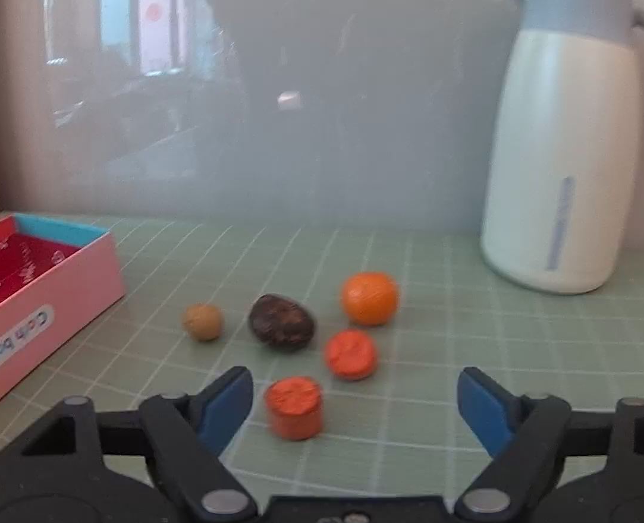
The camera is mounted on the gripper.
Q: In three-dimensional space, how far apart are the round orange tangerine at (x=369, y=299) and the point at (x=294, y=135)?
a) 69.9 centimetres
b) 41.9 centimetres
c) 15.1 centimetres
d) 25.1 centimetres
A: d
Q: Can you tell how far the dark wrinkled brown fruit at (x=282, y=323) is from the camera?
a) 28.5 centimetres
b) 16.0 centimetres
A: a
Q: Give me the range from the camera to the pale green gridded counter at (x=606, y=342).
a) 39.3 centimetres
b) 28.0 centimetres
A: b
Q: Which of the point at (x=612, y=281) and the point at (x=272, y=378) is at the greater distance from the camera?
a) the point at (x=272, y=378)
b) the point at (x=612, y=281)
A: b
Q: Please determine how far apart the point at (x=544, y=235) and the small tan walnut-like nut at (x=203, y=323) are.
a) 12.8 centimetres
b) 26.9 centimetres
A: b
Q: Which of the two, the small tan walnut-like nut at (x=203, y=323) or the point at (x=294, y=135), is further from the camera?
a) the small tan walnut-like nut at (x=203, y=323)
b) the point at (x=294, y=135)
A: b
